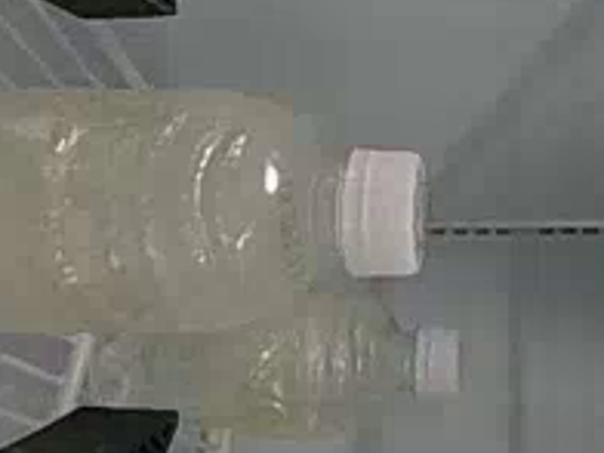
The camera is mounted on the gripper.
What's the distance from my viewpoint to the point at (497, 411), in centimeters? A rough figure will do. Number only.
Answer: 41
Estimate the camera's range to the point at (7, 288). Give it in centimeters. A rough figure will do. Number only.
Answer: 16
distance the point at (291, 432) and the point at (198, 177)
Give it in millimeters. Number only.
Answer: 170
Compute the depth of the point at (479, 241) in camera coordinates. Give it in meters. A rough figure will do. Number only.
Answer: 0.46
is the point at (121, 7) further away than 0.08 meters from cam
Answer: yes
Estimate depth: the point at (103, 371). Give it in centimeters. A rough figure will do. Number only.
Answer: 30
